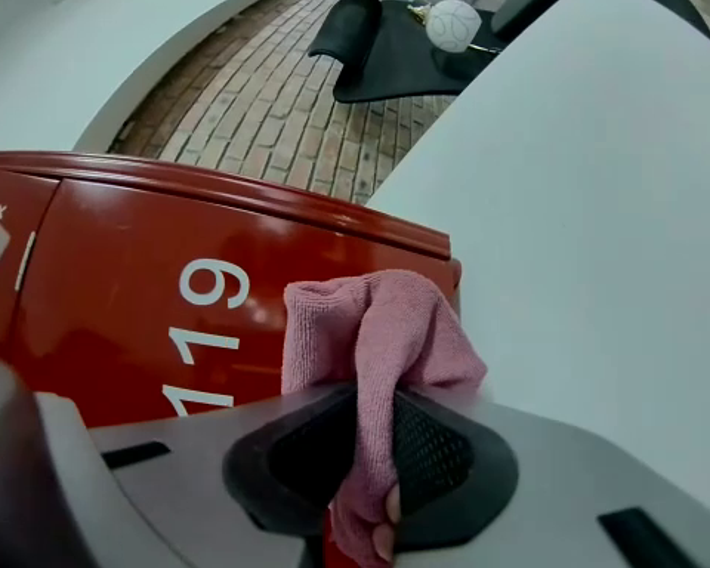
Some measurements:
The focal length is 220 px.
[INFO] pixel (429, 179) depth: 243 millimeters
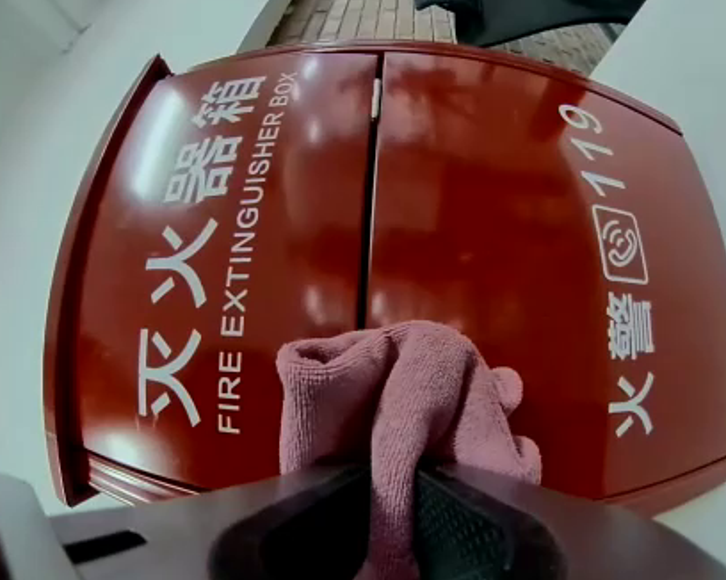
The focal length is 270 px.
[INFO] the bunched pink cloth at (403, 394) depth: 93 millimeters
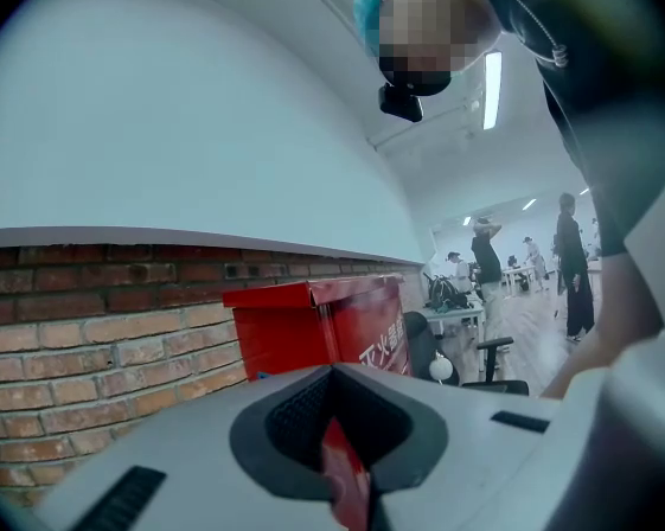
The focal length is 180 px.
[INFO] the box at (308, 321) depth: 175 millimeters
